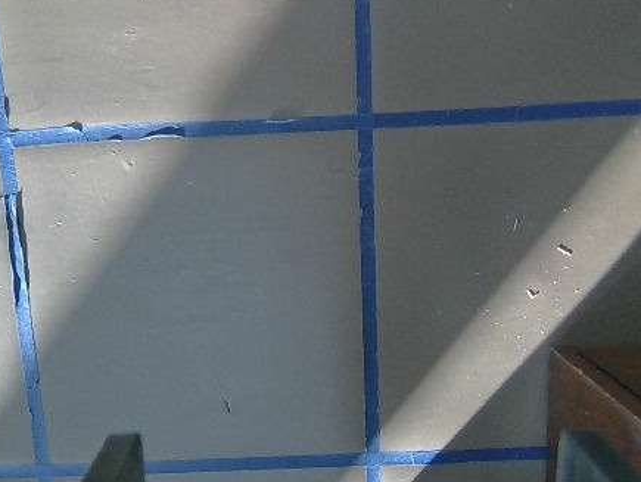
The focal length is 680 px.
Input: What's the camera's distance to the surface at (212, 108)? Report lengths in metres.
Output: about 0.435 m
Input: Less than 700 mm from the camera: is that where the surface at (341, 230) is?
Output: yes
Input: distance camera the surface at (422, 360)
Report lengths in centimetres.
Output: about 45.8 cm
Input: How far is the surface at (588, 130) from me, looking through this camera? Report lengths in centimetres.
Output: about 44.6 cm
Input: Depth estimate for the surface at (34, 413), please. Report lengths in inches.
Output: about 17.9 in
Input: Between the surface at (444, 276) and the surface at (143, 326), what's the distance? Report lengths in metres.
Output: about 0.203 m
